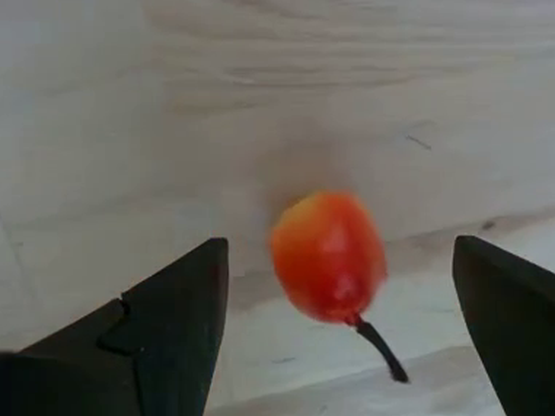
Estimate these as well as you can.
> From this vantage point, how far off is the small red fruit at 328,253?
a: 41 millimeters b: 65 millimeters c: 171 millimeters d: 106 millimeters
d: 106 millimeters
